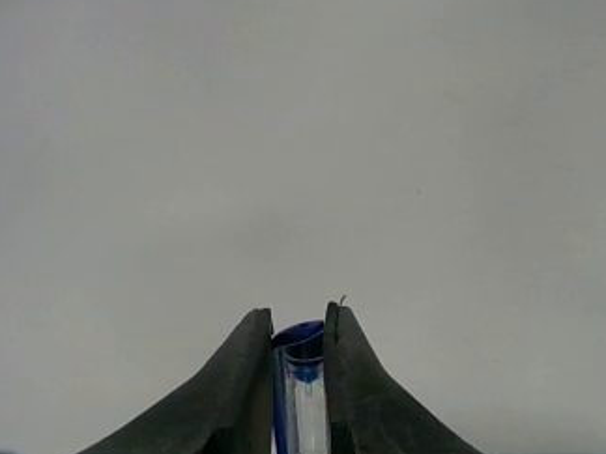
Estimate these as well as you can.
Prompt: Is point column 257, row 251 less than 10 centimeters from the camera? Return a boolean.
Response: False

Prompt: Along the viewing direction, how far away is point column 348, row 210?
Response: Point column 348, row 210 sits about 30.8 centimeters away.

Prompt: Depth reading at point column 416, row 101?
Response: Roughly 28.7 centimeters.

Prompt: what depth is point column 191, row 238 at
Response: It's 38.0 centimeters away.

